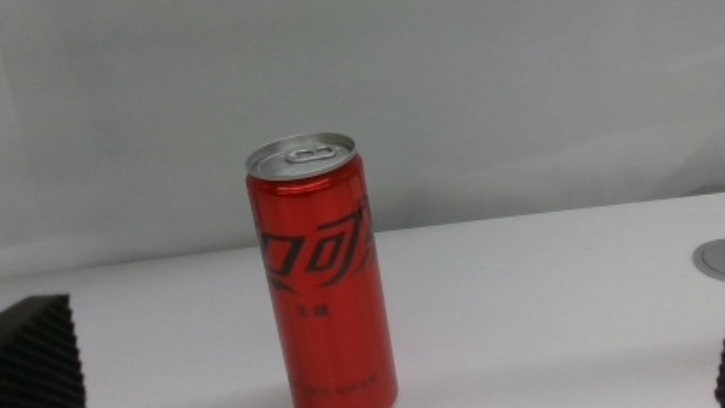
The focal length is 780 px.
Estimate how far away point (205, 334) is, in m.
0.503
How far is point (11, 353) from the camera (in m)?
0.100
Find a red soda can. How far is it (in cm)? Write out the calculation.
Location: (303, 181)
Edges: (271, 293), (378, 271)
Size in the image = √((378 - 271)² + (293 - 271)²) = 109 px
Real size ≈ 5.2 cm
Depth = focal length × real size / size in the image = 780 × 5.2 / 109 = 37.2 cm
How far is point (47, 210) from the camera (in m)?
0.612
